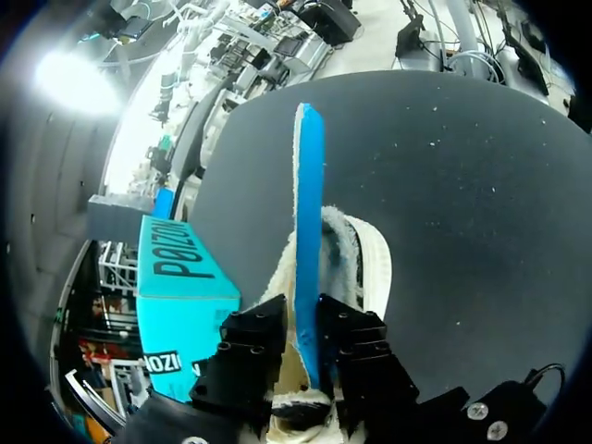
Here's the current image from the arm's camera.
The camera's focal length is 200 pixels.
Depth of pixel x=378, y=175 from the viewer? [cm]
Looking through the camera, pixel x=378, y=175 is about 16.2 cm away.

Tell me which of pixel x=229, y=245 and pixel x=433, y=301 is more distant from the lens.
In this photo, of pixel x=229, y=245 and pixel x=433, y=301, the more distant one is pixel x=229, y=245.

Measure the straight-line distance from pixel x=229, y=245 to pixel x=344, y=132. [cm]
From pixel x=229, y=245 to pixel x=344, y=132 it is 25.2 cm.

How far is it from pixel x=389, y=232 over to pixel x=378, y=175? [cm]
Straight-line distance, pixel x=389, y=232 to pixel x=378, y=175: 5.3 cm.

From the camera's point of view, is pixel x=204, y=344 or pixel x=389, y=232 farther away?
Between pixel x=389, y=232 and pixel x=204, y=344, the more distant from the lens is pixel x=204, y=344.

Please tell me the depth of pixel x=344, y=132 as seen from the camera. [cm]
Pixel x=344, y=132 appears at a camera distance of 19.5 cm.

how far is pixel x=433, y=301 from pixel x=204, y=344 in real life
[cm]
The distance separating pixel x=204, y=344 and pixel x=433, y=301 is roughly 30.6 cm.

